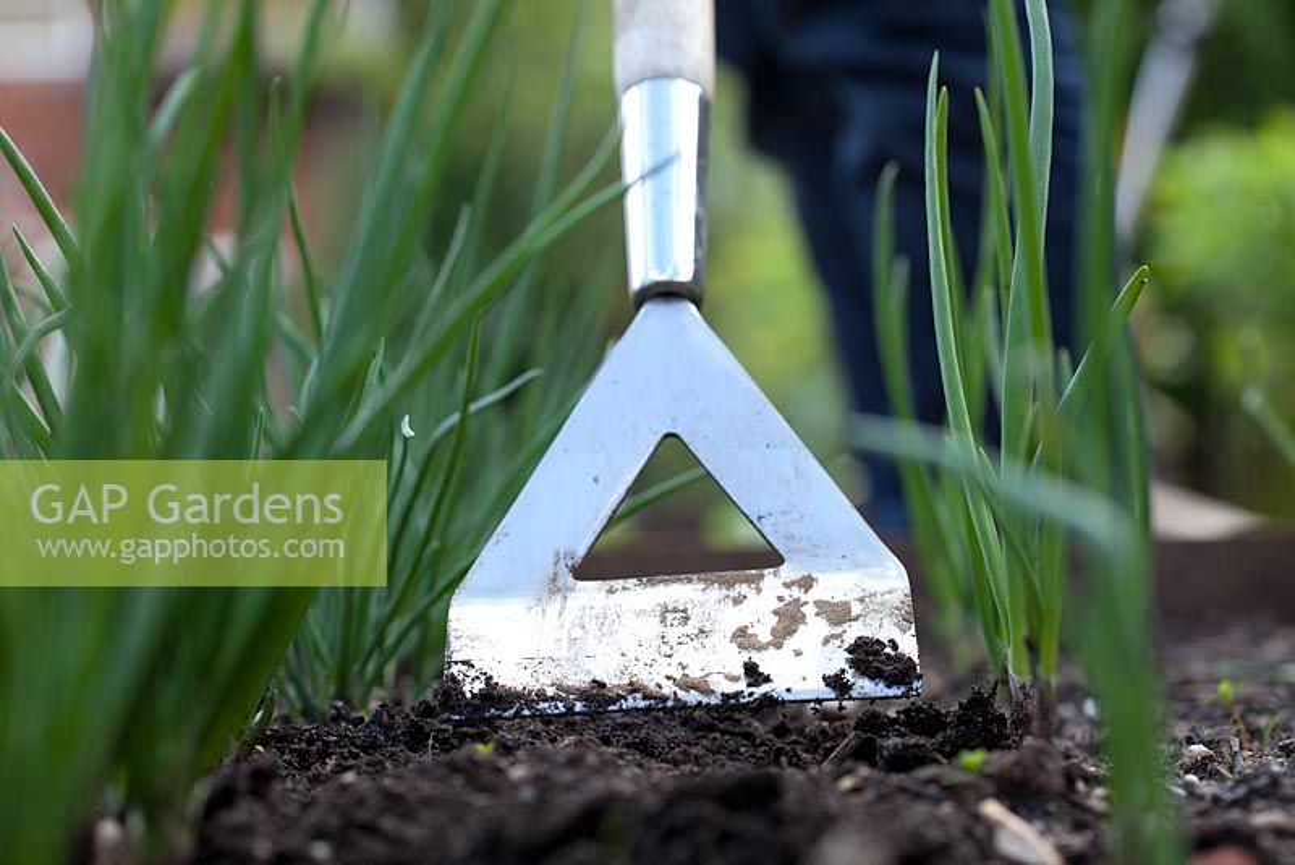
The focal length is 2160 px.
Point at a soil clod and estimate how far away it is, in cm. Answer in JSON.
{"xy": [881, 661], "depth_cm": 64.4}
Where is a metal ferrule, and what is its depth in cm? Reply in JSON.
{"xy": [664, 187], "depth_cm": 75.8}
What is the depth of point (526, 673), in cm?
65.0
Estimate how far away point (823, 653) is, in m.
0.651
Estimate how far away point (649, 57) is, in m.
0.767
